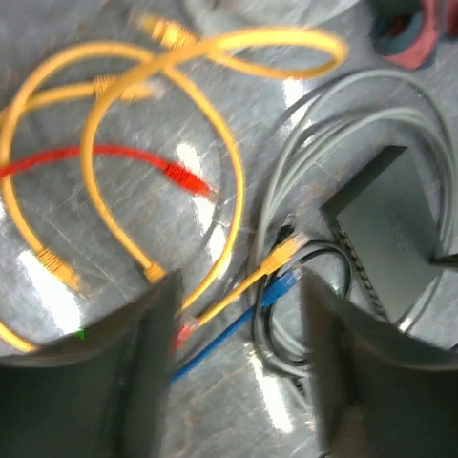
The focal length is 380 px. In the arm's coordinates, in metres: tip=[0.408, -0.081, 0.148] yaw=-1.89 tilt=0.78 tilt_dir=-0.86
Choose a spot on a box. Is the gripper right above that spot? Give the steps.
Box: pixel (396, 239)
Where the gripper would land: (155, 217)
Offset right in the picture ≈ 0.227 m
Offset up in the picture ≈ -0.041 m
Picture right, in the arm's axes = (cos(yaw), sin(yaw)) = (cos(-1.89), sin(-1.89)) = (-0.314, -0.949)
Picture up, in the arm's axes = (-sin(yaw), cos(yaw)) = (0.949, -0.314)
Move = offset right * picture right + offset up * picture up = 0.227 * (-0.314, -0.949) + (-0.041) * (0.949, -0.314) = (-0.110, -0.203) m
Target = tip + move = (0.408, -0.081) + (-0.110, -0.203) = (0.298, -0.284) m
Length of the move = sqrt((-0.110)^2 + (-0.203)^2) = 0.231 m
Lined up (within 0.02 m)? 0.231 >= 0.02, so no
